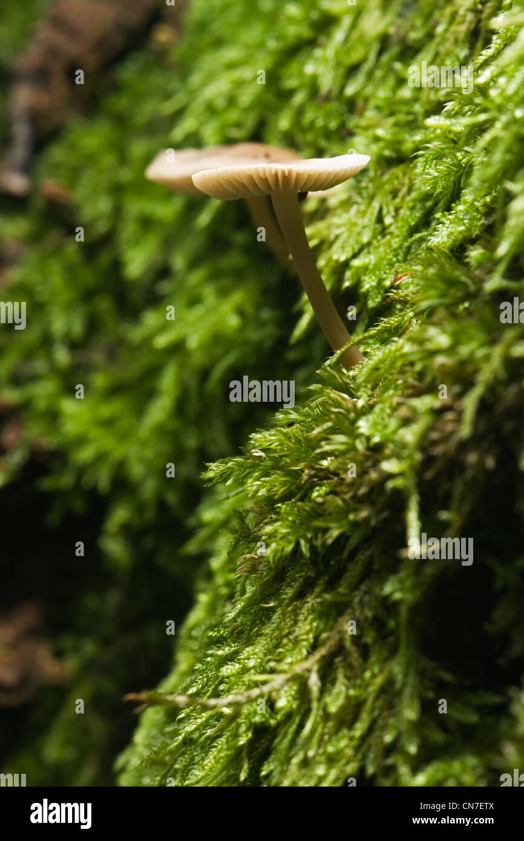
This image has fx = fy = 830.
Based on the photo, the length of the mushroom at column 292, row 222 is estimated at 3.2 cm.
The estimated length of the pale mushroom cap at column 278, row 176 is 2.4 cm.
